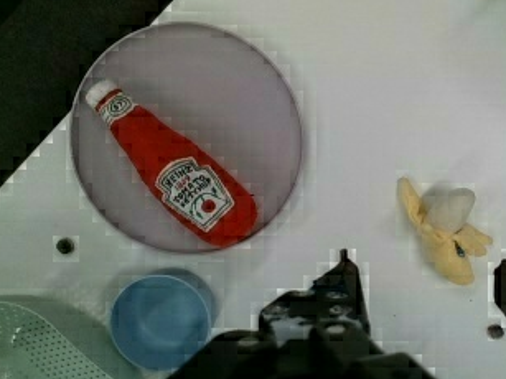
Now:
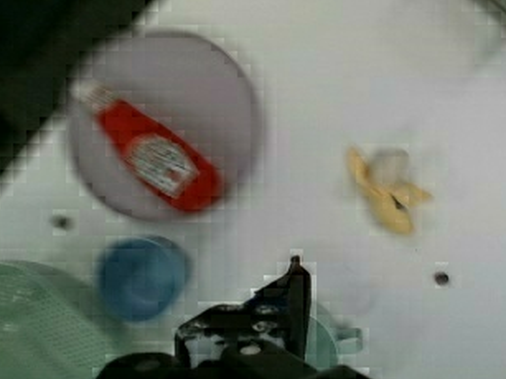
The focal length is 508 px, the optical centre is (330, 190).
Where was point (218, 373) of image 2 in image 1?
on the gripper
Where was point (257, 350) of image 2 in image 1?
on the gripper
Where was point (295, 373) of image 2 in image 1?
on the gripper
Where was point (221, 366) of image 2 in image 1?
on the gripper
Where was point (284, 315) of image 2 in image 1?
on the gripper
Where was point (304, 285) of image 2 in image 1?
on the gripper
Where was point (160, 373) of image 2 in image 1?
on the gripper
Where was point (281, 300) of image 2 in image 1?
on the gripper
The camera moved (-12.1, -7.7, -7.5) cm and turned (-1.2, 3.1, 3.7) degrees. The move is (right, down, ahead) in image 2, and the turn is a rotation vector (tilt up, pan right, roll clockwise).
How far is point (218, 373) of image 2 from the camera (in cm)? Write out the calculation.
In image 1: it moves with the camera, so can't triangulate
Estimated depth ~ 10.4 cm
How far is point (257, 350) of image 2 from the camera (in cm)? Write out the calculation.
In image 1: it moves with the camera, so can't triangulate
Estimated depth ~ 10.2 cm
